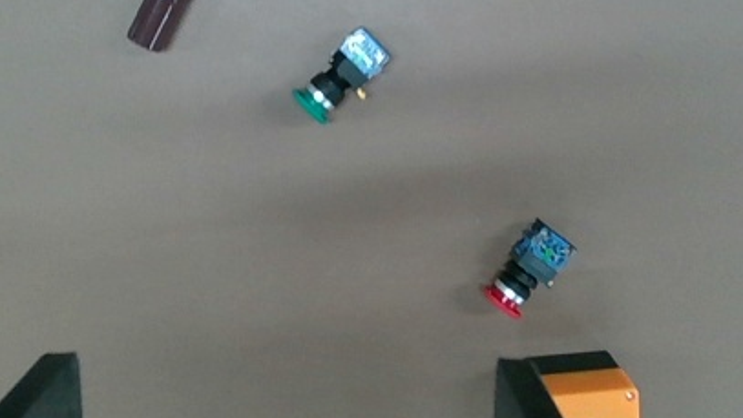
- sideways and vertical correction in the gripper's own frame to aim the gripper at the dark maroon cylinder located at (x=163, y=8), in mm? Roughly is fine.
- left: 122 mm; up: 98 mm
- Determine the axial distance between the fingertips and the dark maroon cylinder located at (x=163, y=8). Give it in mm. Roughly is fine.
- approx. 397 mm
